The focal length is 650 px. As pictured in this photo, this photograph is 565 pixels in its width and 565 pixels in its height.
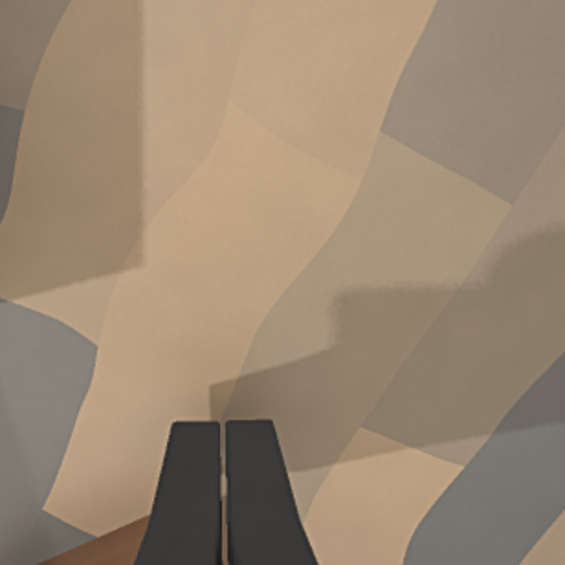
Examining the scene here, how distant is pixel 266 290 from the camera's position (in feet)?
0.43

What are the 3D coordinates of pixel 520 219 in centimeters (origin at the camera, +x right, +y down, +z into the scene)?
(4.7, -1.3, 13.2)

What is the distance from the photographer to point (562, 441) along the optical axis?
0.506ft

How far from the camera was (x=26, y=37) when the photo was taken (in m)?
0.11

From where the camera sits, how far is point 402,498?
15.6cm

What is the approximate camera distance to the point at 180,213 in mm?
123

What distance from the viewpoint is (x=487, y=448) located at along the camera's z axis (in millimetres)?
153

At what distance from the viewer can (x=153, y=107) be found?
11.5 cm

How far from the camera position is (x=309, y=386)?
142 millimetres

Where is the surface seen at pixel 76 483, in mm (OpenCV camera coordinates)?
(-46, 44, 145)

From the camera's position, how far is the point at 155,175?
0.393ft
